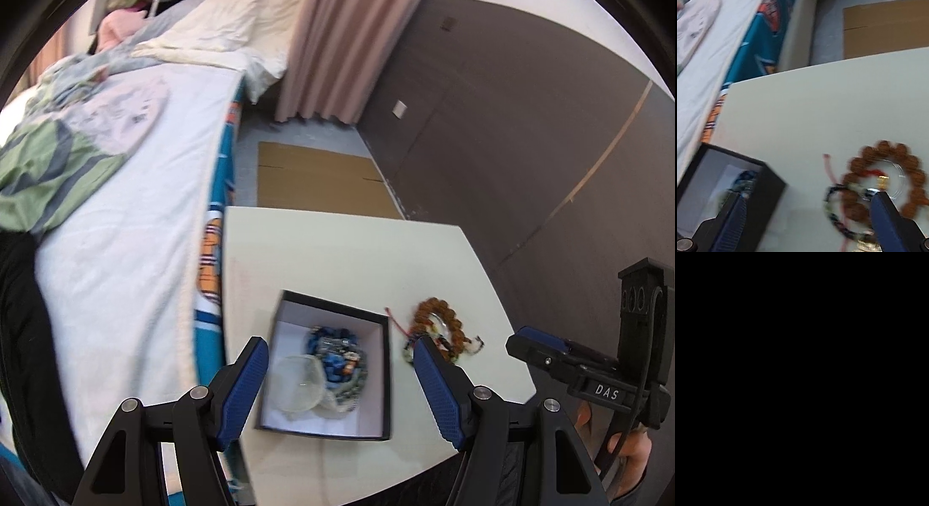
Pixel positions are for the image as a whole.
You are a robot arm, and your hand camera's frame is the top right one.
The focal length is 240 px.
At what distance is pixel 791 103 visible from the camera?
0.348 m

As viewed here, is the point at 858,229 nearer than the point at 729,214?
No

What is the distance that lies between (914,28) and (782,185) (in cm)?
106.9

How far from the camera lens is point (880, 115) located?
283 millimetres

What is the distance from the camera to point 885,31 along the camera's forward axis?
1.059 metres

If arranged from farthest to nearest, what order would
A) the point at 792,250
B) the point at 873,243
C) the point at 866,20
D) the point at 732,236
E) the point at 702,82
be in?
the point at 866,20 → the point at 702,82 → the point at 792,250 → the point at 873,243 → the point at 732,236

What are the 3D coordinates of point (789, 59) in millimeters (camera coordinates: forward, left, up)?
(744, 43, 212)

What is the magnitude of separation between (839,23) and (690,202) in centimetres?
120.2

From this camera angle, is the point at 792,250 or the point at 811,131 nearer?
the point at 792,250

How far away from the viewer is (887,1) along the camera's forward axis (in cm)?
119.9

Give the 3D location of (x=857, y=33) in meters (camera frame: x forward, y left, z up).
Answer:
(1.113, -0.269, 0.459)

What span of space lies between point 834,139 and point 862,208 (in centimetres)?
9.8

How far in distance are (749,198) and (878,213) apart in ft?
0.480

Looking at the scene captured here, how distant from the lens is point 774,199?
254 mm

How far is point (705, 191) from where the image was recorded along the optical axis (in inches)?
11.50

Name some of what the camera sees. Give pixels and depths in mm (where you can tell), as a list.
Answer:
- dark braided bracelet (834, 211)
- brown bead bracelet (918, 175)
- pink cord (832, 174)
- black box (763, 211): 240 mm

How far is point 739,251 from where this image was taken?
0.212 m

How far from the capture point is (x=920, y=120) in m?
0.257
